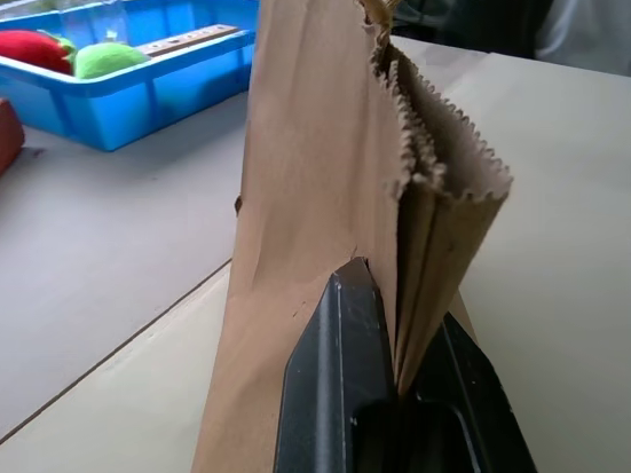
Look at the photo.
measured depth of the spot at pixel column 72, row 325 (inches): 8
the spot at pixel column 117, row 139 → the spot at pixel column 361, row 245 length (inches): 13
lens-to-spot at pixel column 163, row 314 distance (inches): 9
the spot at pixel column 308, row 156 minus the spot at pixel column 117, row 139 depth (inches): -9
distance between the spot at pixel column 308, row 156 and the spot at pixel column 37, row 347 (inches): 6
